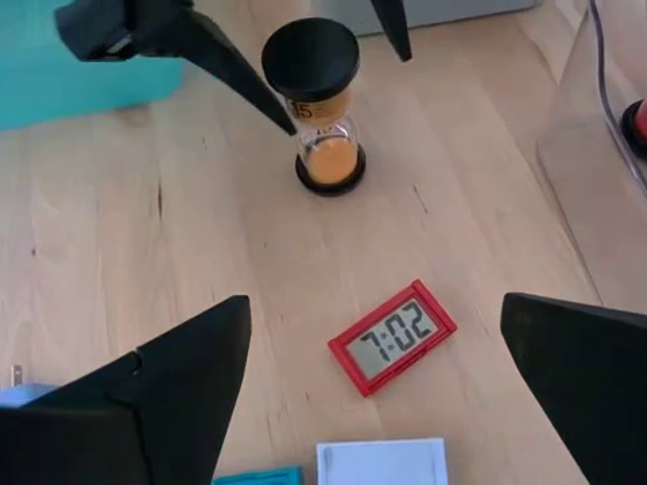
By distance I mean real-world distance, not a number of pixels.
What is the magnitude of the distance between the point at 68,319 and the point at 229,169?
0.138m

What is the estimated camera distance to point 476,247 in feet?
0.857

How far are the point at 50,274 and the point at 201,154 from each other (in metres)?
0.125

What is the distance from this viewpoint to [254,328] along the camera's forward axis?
259 mm

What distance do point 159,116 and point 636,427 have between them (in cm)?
33.6

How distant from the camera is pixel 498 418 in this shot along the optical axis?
225 millimetres

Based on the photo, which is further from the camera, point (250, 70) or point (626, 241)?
point (626, 241)

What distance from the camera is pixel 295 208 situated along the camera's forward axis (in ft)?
0.936

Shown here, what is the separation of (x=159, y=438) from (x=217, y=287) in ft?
0.688

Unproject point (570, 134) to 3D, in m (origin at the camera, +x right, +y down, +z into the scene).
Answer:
(0.164, -0.072, 0.282)

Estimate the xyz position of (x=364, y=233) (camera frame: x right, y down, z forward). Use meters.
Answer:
(0.026, -0.006, 0.273)

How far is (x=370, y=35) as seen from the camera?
0.335 m

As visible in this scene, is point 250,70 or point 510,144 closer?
point 250,70

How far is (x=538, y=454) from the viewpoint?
216 millimetres

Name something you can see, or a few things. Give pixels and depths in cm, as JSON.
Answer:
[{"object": "orange sand timer", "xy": [321, 115], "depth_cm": 21.5}, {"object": "little red clock", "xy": [391, 336], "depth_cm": 23.6}]

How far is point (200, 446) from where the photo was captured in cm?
7.8

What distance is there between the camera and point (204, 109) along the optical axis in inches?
12.81

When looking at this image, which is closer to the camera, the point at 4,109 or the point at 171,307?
the point at 171,307
